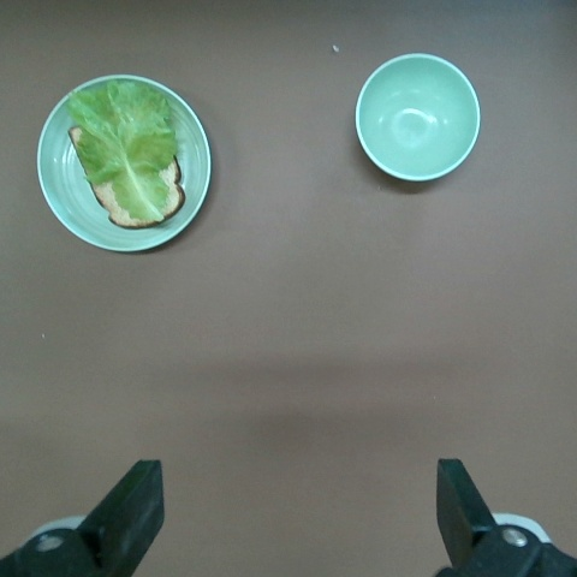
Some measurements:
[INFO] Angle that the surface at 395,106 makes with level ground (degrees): 18
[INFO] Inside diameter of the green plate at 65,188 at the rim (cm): 19.1
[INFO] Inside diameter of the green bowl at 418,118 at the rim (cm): 12.8
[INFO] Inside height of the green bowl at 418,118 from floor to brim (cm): 3.7
